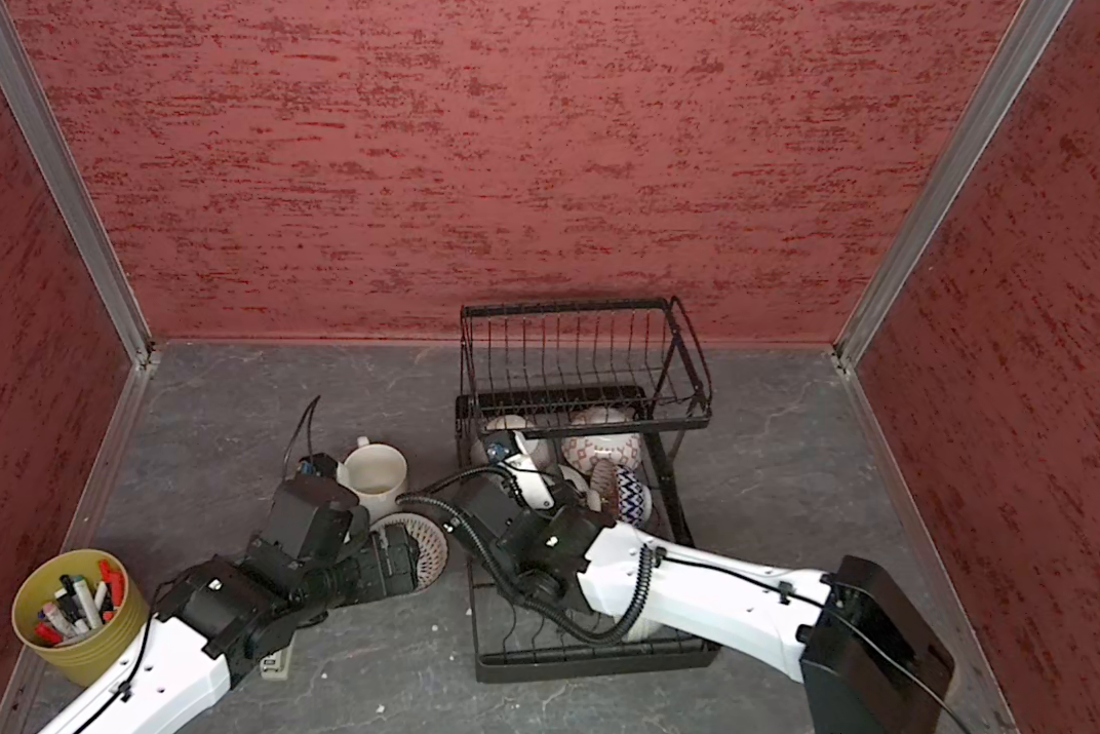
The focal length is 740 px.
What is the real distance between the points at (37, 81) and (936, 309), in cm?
125.1
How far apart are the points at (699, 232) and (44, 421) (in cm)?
95.8
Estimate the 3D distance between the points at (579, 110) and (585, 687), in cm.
71.3
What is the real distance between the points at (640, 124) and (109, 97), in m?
0.682
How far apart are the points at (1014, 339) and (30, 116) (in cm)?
125.9
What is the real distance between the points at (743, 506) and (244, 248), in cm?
82.5
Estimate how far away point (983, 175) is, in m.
0.970
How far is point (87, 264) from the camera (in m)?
1.113
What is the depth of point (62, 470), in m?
1.049
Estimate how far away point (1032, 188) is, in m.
0.889
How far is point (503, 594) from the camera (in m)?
0.639
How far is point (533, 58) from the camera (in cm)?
89.7
